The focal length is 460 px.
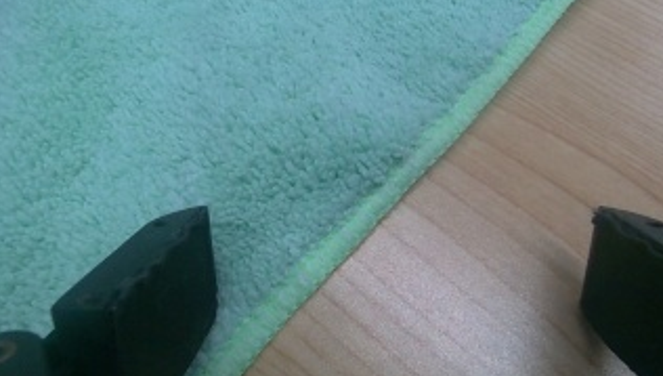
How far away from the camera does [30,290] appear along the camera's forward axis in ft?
0.306

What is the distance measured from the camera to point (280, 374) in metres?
0.095

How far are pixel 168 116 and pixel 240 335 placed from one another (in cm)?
5.3

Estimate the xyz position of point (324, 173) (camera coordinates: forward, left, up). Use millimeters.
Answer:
(101, 1, 3)

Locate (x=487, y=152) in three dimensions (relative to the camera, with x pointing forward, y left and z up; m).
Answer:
(0.116, -0.041, 0.009)

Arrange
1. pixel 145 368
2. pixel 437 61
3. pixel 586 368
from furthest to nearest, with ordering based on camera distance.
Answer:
pixel 437 61 → pixel 586 368 → pixel 145 368

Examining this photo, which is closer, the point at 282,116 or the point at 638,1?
the point at 282,116

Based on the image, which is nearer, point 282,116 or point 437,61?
point 282,116

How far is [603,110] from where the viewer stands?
120 millimetres

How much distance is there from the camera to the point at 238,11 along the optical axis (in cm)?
13.0

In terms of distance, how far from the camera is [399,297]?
0.100 m

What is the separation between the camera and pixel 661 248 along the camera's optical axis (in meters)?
0.067

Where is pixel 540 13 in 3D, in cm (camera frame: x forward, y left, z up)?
(13.7, -6.4, 5.3)

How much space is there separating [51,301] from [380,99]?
85mm

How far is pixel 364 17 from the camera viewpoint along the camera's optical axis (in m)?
0.126

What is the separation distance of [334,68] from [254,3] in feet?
0.115

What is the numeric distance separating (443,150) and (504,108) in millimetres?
22

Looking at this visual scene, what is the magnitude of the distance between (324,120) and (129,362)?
0.064 meters

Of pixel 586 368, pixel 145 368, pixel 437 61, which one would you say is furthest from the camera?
pixel 437 61

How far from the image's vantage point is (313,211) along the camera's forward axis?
9.8 cm

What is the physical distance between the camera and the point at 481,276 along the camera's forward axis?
101 mm
